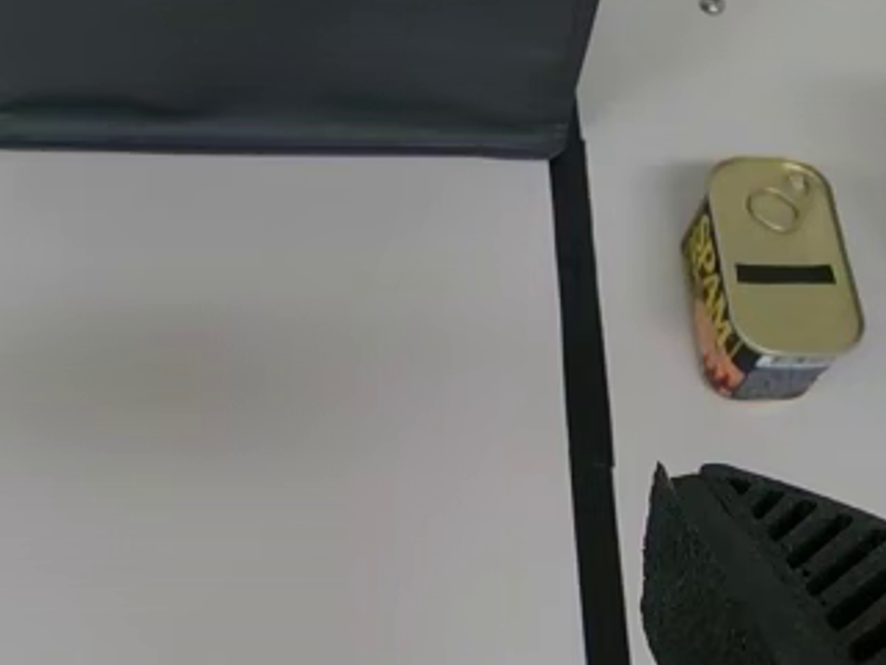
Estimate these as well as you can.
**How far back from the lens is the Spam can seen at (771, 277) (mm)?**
Depth: 464 millimetres.

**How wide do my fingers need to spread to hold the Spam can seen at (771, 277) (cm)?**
Probably around 6.6 centimetres.

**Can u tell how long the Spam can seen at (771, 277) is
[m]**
It's about 0.109 metres long.

